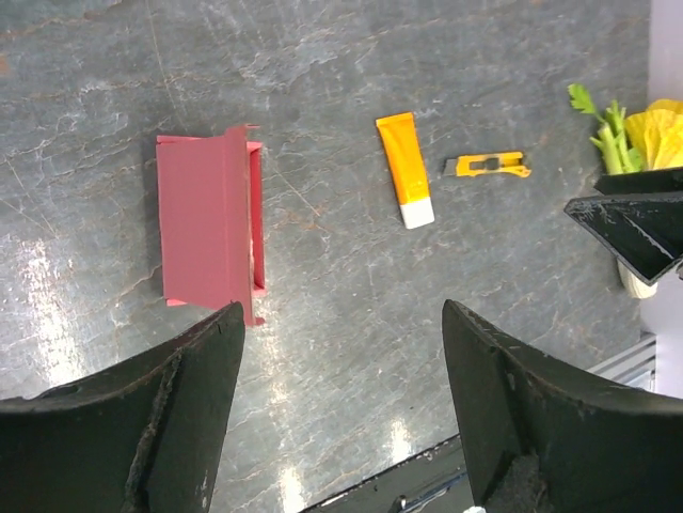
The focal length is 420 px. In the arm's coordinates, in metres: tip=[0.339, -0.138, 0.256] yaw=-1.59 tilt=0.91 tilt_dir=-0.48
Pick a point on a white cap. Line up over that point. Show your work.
White cap: pixel (418, 214)
Where the gripper would land: (242, 274)
Offset right in the picture ≈ 0.214 m
Offset up in the picture ≈ 0.040 m
Picture right, in the arm's axes = (cos(yaw), sin(yaw)) = (cos(-1.59), sin(-1.59)) = (-0.019, -1.000)
Picture up, in the arm's axes = (-sin(yaw), cos(yaw)) = (1.000, -0.019)
Move = offset right * picture right + offset up * picture up = 0.214 * (-0.019, -1.000) + 0.040 * (1.000, -0.019) = (0.036, -0.215) m
Goal = tip + move = (0.339, -0.138) + (0.036, -0.215) = (0.375, -0.353) m
Distance to move = sqrt(0.036^2 + (-0.215)^2) = 0.218 m
Lined up already (within 0.02 m)? 0.218 >= 0.02, so no
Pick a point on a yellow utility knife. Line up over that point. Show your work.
Yellow utility knife: pixel (488, 165)
Where the gripper would land: (242, 274)
Offset right in the picture ≈ 0.324 m
Offset up in the picture ≈ 0.099 m
Picture right, in the arm's axes = (cos(yaw), sin(yaw)) = (cos(-1.59), sin(-1.59)) = (-0.019, -1.000)
Picture up, in the arm's axes = (-sin(yaw), cos(yaw)) = (1.000, -0.019)
Move = offset right * picture right + offset up * picture up = 0.324 * (-0.019, -1.000) + 0.099 * (1.000, -0.019) = (0.093, -0.326) m
Goal = tip + move = (0.339, -0.138) + (0.093, -0.326) = (0.432, -0.464) m
Distance to move = sqrt(0.093^2 + (-0.326)^2) = 0.339 m
Lined up already (within 0.02 m)? 0.339 >= 0.02, so no
